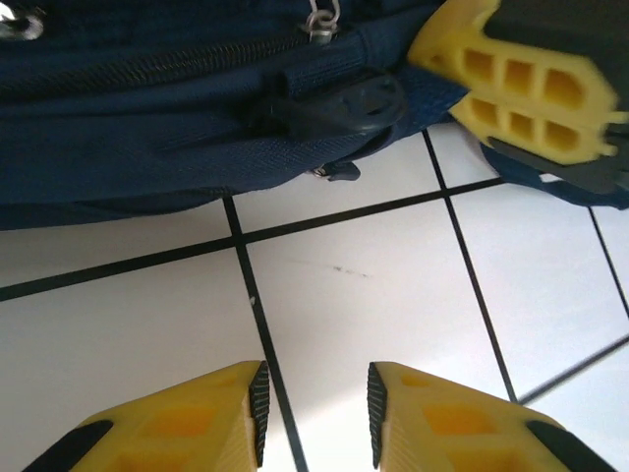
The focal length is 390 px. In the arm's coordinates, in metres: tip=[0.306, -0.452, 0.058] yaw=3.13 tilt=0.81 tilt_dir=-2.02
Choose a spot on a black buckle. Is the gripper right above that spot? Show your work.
Black buckle: at (364, 105)
Spot straight below the gripper: (264, 367)
Offset right in the image ~ 0.003 m
Offset up in the image ~ 0.064 m
Image right, in the arm's axes = (cos(yaw), sin(yaw)) = (cos(3.13), sin(3.13)) = (-1.000, 0.012)
Image up, in the arm's axes = (-sin(yaw), cos(yaw)) = (-0.012, -1.000)
Move = offset right * image right + offset up * image up = 0.003 * (-1.000, 0.012) + 0.064 * (-0.012, -1.000) = (-0.004, -0.064) m
New position = tip + move = (0.306, -0.452) + (-0.004, -0.064) = (0.302, -0.516) m
Length of the move = sqrt((-0.004)**2 + (-0.064)**2) = 0.064 m
Lined up (within 0.02 m)? 0.064 >= 0.02, so no
